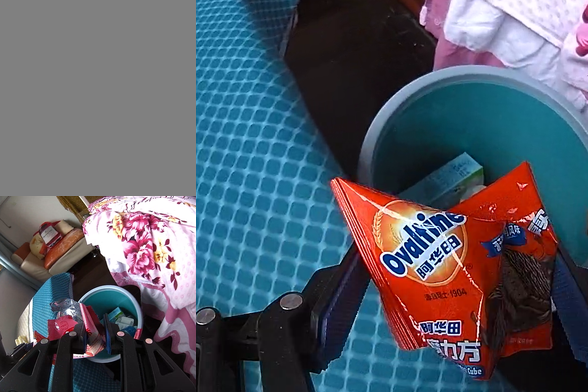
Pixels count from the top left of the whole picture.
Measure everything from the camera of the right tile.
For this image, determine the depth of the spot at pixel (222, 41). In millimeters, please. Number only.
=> 223
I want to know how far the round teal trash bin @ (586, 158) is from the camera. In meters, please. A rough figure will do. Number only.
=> 0.26
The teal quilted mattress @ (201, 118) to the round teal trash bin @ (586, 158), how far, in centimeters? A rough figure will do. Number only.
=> 34
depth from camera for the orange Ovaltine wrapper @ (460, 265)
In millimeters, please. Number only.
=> 89
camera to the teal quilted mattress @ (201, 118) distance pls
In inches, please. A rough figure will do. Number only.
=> 8
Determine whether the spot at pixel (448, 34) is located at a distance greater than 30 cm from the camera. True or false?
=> true
